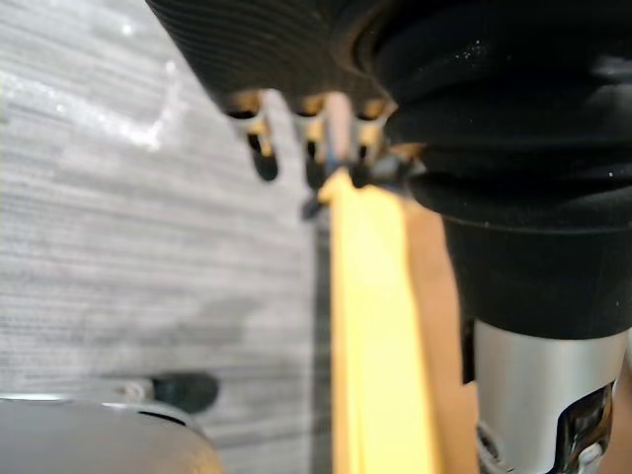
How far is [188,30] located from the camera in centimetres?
6.9

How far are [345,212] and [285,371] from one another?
1.081 ft

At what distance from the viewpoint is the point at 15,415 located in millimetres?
161

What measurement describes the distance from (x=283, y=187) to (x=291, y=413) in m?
0.49

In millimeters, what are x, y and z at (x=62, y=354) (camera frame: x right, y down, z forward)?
(-374, 152, 423)

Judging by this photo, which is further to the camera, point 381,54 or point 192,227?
point 192,227

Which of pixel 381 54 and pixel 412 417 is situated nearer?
pixel 381 54

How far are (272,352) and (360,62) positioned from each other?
0.58 m

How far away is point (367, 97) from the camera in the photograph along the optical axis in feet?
0.34

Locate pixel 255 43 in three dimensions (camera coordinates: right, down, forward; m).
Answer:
(-0.017, -0.049, 0.073)

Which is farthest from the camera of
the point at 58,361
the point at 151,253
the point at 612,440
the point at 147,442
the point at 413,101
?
the point at 151,253

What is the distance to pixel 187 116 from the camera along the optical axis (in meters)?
0.68

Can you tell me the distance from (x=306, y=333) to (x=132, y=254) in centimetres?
35.8

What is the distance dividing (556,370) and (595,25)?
0.196 feet

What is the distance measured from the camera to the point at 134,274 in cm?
50.4

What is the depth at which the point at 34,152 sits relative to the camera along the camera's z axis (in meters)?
0.48

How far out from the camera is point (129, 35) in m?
0.68

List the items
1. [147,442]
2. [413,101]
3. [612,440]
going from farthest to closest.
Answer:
[612,440] > [147,442] > [413,101]

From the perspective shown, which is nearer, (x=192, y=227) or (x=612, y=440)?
(x=612, y=440)

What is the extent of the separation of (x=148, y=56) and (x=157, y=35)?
0.259 ft

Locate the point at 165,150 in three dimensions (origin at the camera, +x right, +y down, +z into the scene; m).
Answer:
(-0.334, -0.199, 0.621)

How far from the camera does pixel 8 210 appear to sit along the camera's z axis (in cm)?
44.0

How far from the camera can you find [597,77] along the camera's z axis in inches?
1.71
